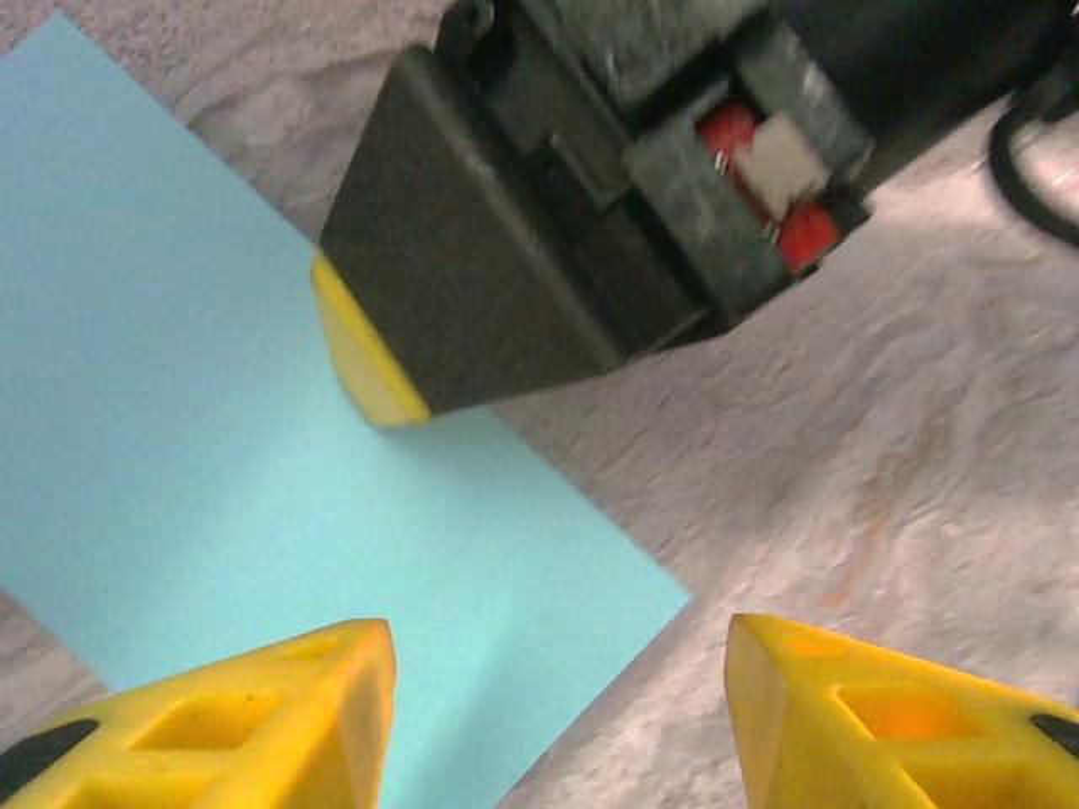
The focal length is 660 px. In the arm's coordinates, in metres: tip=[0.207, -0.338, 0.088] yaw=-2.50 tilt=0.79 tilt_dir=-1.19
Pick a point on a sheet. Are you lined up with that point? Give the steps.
Sheet: at (203, 472)
Going straight down, the gripper lands at: (484, 638)
Offset right in the picture ≈ -0.067 m
Offset up in the picture ≈ 0.037 m
Picture right, in the arm's axes = (cos(yaw), sin(yaw)) = (cos(-2.50), sin(-2.50)) = (-0.801, -0.598)
Picture up, in the arm's axes = (-sin(yaw), cos(yaw)) = (0.598, -0.801)
Move = offset right * picture right + offset up * picture up = -0.067 * (-0.801, -0.598) + 0.037 * (0.598, -0.801) = (0.076, 0.010) m
New position = tip + move = (0.207, -0.338) + (0.076, 0.010) = (0.283, -0.328) m
Distance to move = sqrt(0.076^2 + 0.010^2) = 0.077 m
Lined up (within 0.02 m)? 0.077 >= 0.02, so no
